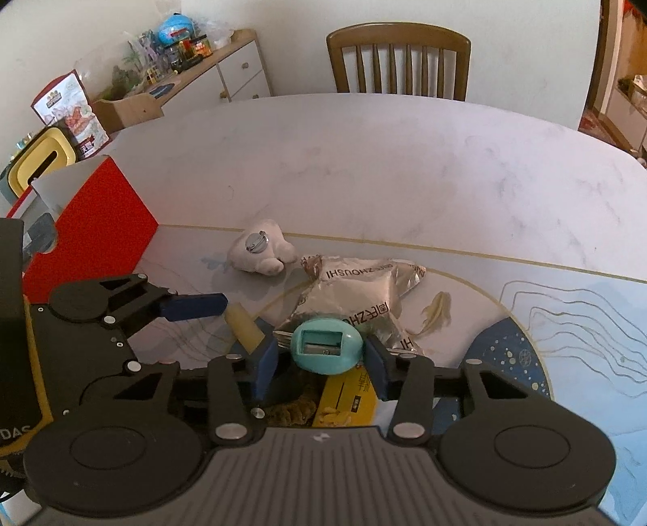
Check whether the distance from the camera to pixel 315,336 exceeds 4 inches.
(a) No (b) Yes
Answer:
b
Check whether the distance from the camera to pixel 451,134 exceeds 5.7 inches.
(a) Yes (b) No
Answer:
a
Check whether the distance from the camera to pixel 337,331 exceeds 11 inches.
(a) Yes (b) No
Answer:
b
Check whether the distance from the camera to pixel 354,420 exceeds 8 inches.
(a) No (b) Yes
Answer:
a
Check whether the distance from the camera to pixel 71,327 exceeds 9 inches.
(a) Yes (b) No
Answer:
b
